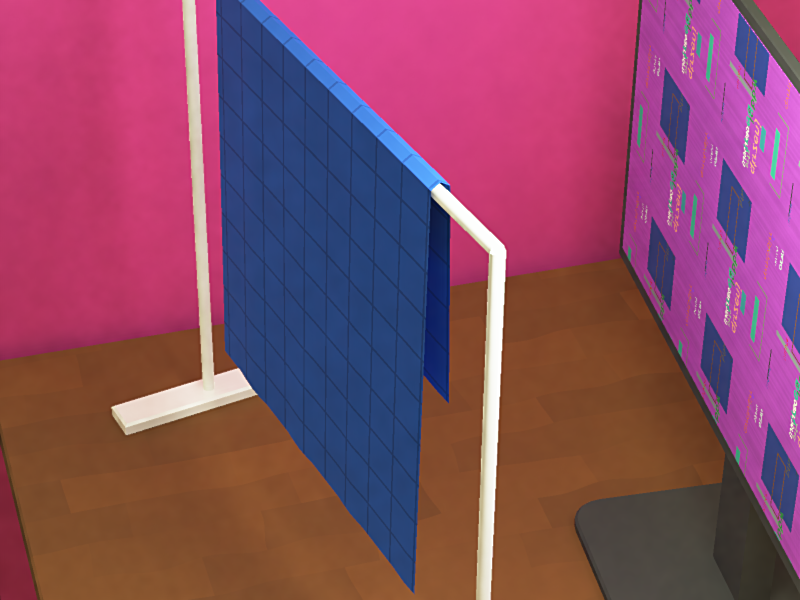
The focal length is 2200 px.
point x=397, y=174 depth value = 1.34 metres.
point x=714, y=221 distance from lens = 1.53 metres.
viewer distance to point x=238, y=163 = 1.58 metres.
